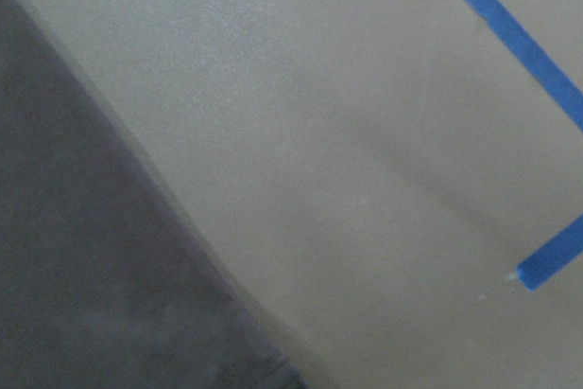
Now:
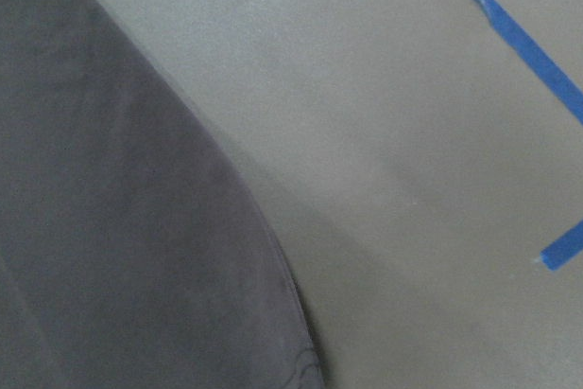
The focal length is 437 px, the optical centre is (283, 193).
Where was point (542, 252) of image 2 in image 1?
[520, 266]
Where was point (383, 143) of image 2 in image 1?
[325, 127]
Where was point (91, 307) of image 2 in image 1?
out of view
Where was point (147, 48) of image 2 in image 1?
[34, 1]
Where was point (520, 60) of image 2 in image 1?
[491, 31]
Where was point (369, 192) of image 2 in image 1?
[307, 187]
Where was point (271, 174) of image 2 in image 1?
[183, 162]
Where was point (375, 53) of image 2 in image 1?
[318, 17]
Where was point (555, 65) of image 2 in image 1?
[531, 39]
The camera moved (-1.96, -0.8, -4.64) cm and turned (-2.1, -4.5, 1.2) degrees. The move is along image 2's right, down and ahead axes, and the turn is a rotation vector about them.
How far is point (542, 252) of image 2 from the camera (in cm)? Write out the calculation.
In image 1: (520, 266)
Lens distortion: small
Corrected for the turn = (520, 266) rotated by (2.1, 4.5, -1.2) degrees = (566, 247)
Disparity in x = 566 - 542 = 24 px
Pixels from centre = 566 - 283 = 283 px
Depth = (focal length * move right - pixels from centre * move ahead) / disparity = (437 * (-1.96) - 283 * (-4.64)) / 24 = (-856.52 - (-1313.12)) / 24 = 456.6 / 24 = 19.0 cm
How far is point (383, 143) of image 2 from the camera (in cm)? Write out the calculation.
In image 1: (325, 127)
Lens distortion: small
Corrected for the turn = (325, 127) rotated by (2.1, 4.5, -1.2) degrees = (359, 108)
Disparity in y = 108 - 143 = -35 px
Pixels from centre = 108 - 193 = -85 px
Depth = (focal length * move down - pixels from centre * move ahead) / disparity = (437 * (-0.8) - (-85) * (-4.64)) / (-35) = (-349.6 - 394.4) / (-35) = -744 / (-35) = 21.3 cm
